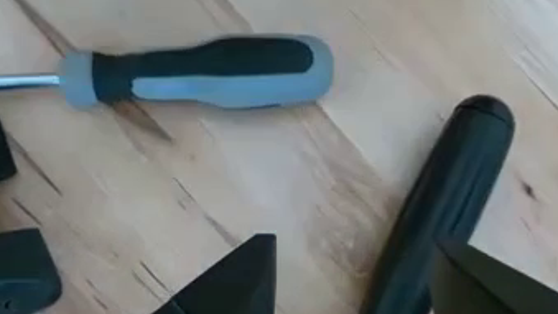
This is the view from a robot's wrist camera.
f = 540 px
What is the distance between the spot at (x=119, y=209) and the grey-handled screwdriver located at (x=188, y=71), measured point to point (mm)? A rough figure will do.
59 millimeters

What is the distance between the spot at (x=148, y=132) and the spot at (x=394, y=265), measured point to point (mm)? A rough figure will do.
108 millimeters

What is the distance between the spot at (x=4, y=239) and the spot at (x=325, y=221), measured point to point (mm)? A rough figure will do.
118 millimeters

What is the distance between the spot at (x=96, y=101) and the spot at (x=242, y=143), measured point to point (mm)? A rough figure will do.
58 millimeters

